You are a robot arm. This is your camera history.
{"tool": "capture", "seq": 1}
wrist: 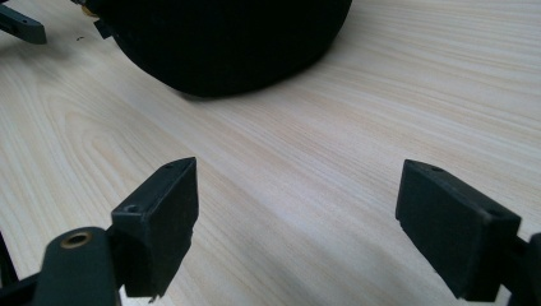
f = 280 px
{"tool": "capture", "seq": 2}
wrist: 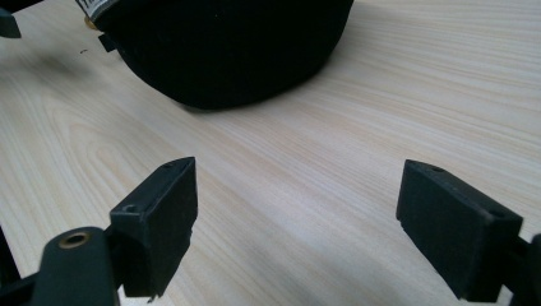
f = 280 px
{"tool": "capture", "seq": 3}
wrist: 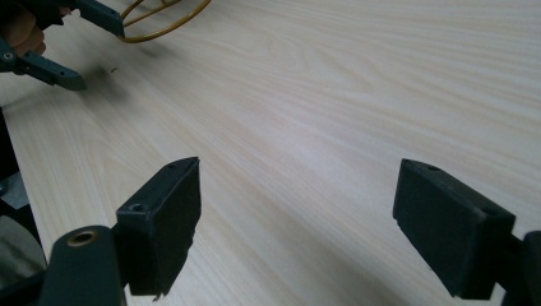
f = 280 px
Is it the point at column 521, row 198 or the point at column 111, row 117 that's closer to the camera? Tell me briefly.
The point at column 521, row 198, it seems.

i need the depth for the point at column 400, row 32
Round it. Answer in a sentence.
That's 22 cm.

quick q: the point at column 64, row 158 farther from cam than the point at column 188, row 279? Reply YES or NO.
YES.

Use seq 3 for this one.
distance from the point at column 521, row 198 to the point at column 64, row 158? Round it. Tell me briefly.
Roughly 34 cm in a straight line.

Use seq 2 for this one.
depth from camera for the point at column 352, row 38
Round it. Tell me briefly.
Depth: 24 cm.

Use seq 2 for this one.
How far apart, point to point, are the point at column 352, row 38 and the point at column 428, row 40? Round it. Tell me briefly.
Looks like 6 cm.

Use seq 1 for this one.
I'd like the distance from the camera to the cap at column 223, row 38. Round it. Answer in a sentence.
I'd say 16 cm.

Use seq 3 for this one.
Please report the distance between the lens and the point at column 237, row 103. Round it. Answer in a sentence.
Its depth is about 23 cm.

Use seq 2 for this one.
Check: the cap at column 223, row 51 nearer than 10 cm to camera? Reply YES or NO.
NO.

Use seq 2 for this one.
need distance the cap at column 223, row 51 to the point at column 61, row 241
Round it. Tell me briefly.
About 14 cm.

